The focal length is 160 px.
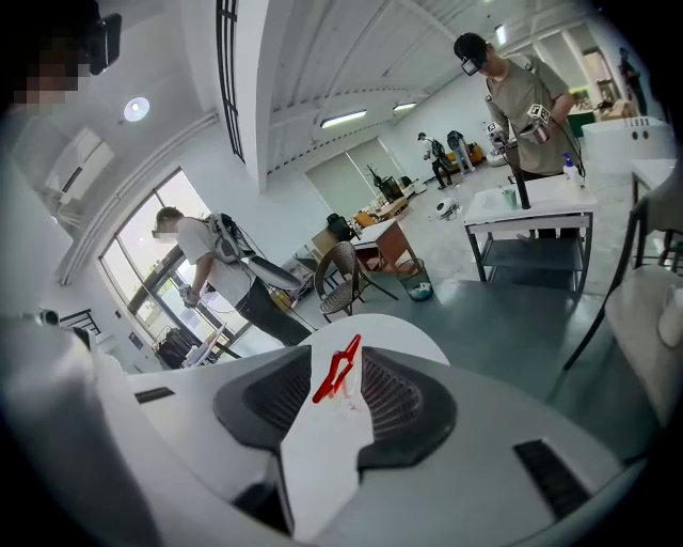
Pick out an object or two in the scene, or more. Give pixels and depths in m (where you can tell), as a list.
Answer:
- white table (393,328): 0.336 m
- star stick (336,371)

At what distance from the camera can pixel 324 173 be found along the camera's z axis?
13.207 ft

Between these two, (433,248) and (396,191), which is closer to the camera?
(433,248)

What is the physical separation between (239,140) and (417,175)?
5.252 metres

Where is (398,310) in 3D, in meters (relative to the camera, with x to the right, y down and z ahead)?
(0.475, 0.353, 1.251)

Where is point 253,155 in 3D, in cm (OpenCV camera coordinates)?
(-137.6, -176.9, 207.8)

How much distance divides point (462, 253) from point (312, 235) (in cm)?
315.3

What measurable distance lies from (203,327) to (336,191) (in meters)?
4.946

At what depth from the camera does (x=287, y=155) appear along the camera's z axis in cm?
311.0

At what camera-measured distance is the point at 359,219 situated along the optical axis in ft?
11.995

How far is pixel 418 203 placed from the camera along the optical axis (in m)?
3.862

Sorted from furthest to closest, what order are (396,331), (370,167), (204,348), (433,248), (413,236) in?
(370,167), (413,236), (433,248), (204,348), (396,331)

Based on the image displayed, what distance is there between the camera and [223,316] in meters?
3.357

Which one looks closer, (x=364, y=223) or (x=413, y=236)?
(x=413, y=236)

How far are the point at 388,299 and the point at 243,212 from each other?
3.528 m

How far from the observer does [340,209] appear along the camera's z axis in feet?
13.953

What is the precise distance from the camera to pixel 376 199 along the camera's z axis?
468.2cm

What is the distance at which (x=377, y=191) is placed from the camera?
467.1 cm
